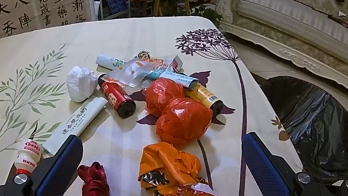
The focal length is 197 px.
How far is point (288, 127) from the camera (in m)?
0.386
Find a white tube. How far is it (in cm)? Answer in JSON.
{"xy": [82, 120], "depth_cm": 20.1}
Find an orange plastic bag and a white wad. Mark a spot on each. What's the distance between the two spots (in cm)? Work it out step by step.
Orange plastic bag: pixel (178, 190), depth ≈ 12.3 cm
White wad: pixel (80, 83), depth ≈ 22.1 cm
Difference in the image plane ≈ 13.2 cm
Depth difference = 22.1 − 12.3 = 9.8 cm
Straight-line distance = √(difference in the image plane² + depth difference²) = √(13.2² + 9.8²) = 16.4 cm
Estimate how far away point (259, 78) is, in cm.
129.0
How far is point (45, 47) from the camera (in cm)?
36.3
